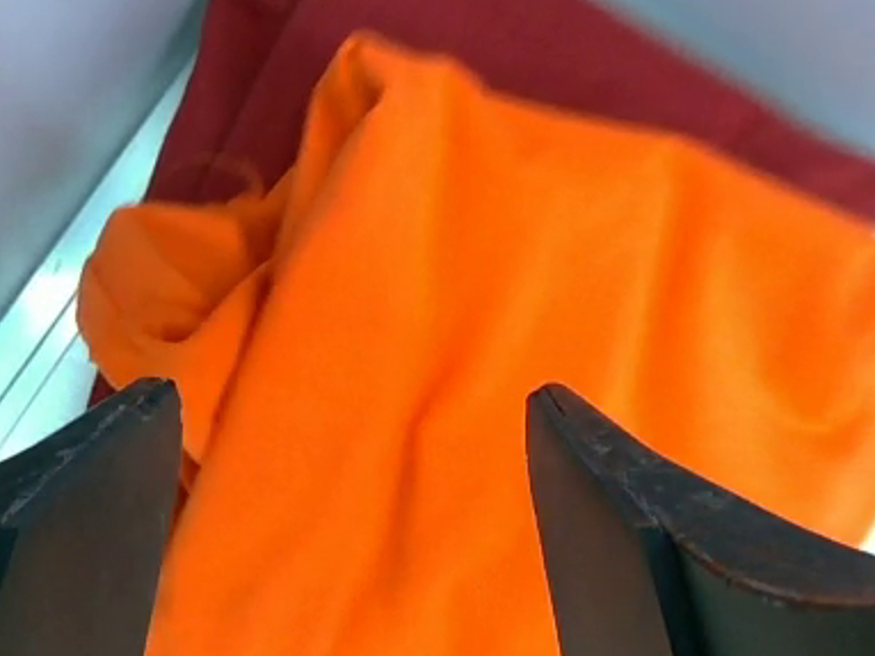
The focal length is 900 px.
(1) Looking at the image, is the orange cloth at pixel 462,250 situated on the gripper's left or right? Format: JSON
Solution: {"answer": "right"}
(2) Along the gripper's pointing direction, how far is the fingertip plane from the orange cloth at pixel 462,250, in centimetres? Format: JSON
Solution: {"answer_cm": 8.8}
